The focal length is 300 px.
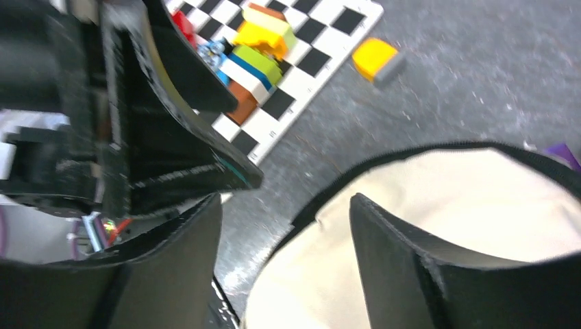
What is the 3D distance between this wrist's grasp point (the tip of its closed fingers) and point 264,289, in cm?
12.0

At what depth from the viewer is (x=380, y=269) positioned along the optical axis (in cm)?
10.0

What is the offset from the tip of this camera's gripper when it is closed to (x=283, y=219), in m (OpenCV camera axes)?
(-0.004, 0.046, 0.194)

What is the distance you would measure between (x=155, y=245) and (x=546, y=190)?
9.59 inches

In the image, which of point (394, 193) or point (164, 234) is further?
point (394, 193)

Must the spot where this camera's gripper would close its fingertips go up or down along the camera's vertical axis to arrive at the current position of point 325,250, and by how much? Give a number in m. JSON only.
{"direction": "down", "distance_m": 0.051}

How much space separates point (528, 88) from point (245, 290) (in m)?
0.377

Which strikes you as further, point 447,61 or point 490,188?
point 447,61

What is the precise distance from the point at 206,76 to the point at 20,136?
20.0 cm

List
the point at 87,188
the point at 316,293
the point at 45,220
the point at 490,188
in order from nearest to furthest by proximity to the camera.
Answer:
the point at 490,188, the point at 316,293, the point at 87,188, the point at 45,220

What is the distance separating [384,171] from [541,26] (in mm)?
278

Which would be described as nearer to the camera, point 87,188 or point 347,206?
point 347,206

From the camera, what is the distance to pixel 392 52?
343 millimetres

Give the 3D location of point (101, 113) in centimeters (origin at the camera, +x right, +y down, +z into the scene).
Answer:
(-8.9, -2.5, 13.9)

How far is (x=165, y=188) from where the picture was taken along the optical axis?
6.03 inches

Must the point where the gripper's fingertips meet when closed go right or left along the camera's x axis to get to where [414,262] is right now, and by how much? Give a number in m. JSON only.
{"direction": "right", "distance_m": 0.033}

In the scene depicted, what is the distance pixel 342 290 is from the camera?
234 millimetres

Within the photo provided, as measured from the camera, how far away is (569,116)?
0.294m

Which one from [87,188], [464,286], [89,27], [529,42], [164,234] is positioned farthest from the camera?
[529,42]

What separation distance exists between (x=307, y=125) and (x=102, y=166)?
27.1 cm

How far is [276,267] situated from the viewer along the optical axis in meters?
0.236

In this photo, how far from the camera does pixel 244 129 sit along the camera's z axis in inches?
15.42

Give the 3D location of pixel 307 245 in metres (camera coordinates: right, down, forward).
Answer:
(0.014, 0.063, 0.234)

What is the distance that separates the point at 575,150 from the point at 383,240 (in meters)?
0.312

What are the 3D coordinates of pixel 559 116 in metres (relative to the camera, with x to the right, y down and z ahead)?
(0.273, -0.049, 0.296)

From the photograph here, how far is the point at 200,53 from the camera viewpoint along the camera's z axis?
43.6 cm

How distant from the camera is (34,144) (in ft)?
0.920
